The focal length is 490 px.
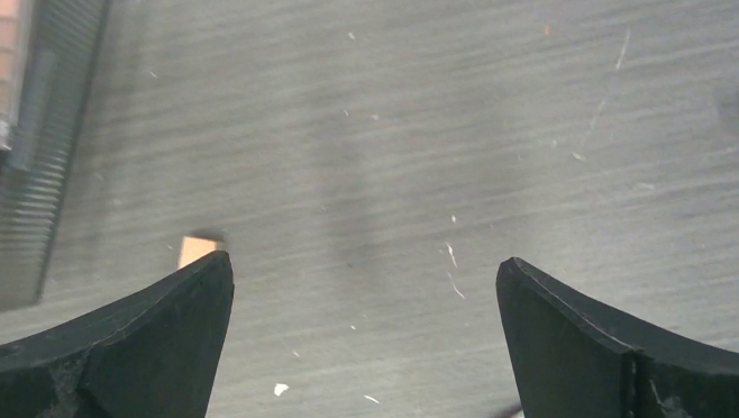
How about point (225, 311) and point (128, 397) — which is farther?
point (225, 311)

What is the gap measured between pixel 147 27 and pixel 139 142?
90 millimetres

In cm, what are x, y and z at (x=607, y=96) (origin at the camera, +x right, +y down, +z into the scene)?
(16.5, -7.8, 33.4)

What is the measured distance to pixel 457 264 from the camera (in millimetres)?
336

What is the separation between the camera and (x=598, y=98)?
33.5 centimetres

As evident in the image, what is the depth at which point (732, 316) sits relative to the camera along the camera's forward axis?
31.4 cm

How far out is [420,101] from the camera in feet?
1.139

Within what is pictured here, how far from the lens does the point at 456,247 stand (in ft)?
1.105

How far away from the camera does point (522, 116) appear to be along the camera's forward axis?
0.339 meters

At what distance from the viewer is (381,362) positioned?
0.336 metres

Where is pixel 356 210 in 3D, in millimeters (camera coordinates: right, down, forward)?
(-9, 1, 346)

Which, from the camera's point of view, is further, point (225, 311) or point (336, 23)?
point (336, 23)

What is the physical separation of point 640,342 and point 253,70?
13.19 inches

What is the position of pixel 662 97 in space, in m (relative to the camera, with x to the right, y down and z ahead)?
(0.201, -0.077, 0.330)

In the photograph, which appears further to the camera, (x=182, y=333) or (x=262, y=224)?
(x=262, y=224)

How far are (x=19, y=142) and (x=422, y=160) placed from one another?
27.0cm

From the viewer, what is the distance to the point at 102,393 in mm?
79

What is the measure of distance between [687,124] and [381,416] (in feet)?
0.951

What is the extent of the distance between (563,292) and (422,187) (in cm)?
23.6

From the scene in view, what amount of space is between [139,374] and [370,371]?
0.859 ft

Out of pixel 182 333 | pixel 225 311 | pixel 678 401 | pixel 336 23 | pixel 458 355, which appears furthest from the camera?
pixel 336 23

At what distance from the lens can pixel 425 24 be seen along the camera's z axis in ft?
1.152

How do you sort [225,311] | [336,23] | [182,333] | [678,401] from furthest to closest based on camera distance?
[336,23]
[225,311]
[182,333]
[678,401]
